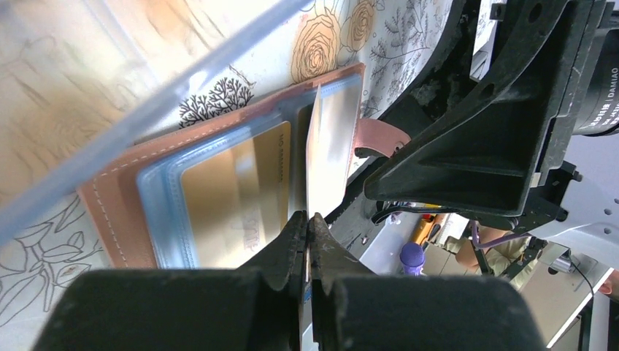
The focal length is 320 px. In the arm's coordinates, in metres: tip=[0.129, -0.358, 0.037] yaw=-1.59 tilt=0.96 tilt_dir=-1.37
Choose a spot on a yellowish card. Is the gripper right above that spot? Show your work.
Yellowish card: pixel (237, 184)
Where the gripper would land: (266, 197)
Offset right in the image ~ -0.017 m
Offset up in the image ~ 0.020 m
Image right, in the arm's axes = (cos(yaw), sin(yaw)) = (cos(-1.59), sin(-1.59)) = (-0.019, -1.000)
Image up, in the arm's axes = (-sin(yaw), cos(yaw)) = (1.000, -0.019)
Move = offset right * image right + offset up * image up = -0.017 * (-0.019, -1.000) + 0.020 * (1.000, -0.019) = (0.020, 0.017) m
Target = tip + move = (0.129, -0.358) + (0.020, 0.017) = (0.149, -0.341) m
Length of the move = sqrt(0.020**2 + 0.017**2) = 0.026 m
Lined up (within 0.02 m)? 0.026 >= 0.02, so no
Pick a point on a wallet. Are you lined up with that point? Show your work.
Wallet: pixel (194, 199)
Where the gripper would land: (266, 197)
Offset right in the image ~ -0.039 m
Offset up in the image ~ 0.027 m
Image right, in the arm's axes = (cos(yaw), sin(yaw)) = (cos(-1.59), sin(-1.59)) = (-0.019, -1.000)
Image up, in the arm's axes = (-sin(yaw), cos(yaw)) = (1.000, -0.019)
Move = offset right * image right + offset up * image up = -0.039 * (-0.019, -1.000) + 0.027 * (1.000, -0.019) = (0.028, 0.038) m
Target = tip + move = (0.129, -0.358) + (0.028, 0.038) = (0.157, -0.320) m
Length of the move = sqrt(0.028**2 + 0.038**2) = 0.047 m
Lined up (within 0.02 m)? 0.047 >= 0.02, so no
